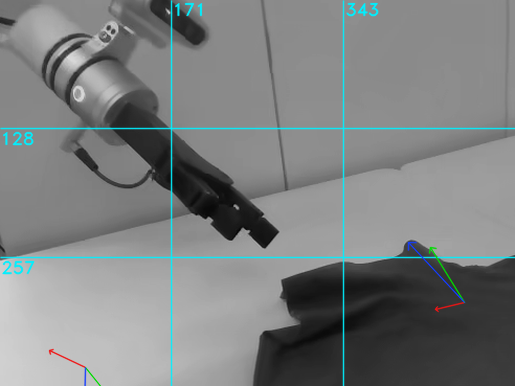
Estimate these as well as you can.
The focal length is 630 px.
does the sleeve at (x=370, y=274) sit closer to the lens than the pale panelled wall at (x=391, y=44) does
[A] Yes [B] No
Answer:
A
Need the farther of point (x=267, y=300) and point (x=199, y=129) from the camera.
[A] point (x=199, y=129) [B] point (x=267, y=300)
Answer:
A
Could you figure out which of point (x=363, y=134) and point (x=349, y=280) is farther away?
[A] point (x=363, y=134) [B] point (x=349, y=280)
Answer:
A
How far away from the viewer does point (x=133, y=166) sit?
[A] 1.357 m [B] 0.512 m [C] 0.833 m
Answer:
C
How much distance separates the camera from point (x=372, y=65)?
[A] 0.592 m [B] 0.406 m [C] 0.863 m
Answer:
C
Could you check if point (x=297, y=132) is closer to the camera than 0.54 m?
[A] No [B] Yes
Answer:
A
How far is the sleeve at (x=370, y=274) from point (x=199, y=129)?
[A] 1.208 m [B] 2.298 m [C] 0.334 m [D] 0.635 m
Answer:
C
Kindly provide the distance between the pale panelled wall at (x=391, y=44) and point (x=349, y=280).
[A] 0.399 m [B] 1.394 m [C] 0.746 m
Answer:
A
